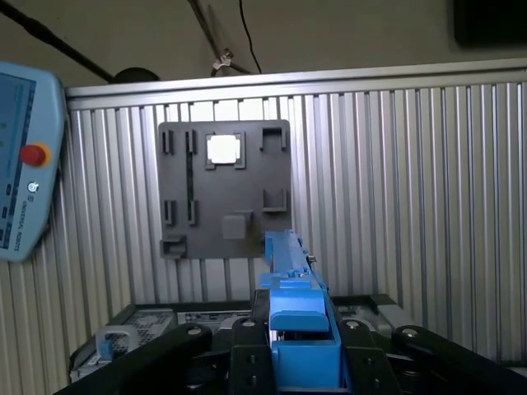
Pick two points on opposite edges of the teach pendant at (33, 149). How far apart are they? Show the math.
Real size ≈ 27.2 cm
Edge pixels: (33, 67), (33, 248)
Apparent size = 248 − 67 = 181 px
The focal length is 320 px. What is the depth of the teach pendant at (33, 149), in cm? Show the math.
Depth = focal length × real size / apparent size = 320 × 27.2 / 181 = 48.1 cm
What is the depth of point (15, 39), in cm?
132.2
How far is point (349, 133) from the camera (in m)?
0.510
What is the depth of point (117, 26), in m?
1.303
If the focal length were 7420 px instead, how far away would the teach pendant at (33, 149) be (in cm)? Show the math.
Depth = focal length × real size / apparent size = 7420 × 27.2 / 181 = 1115.0 cm
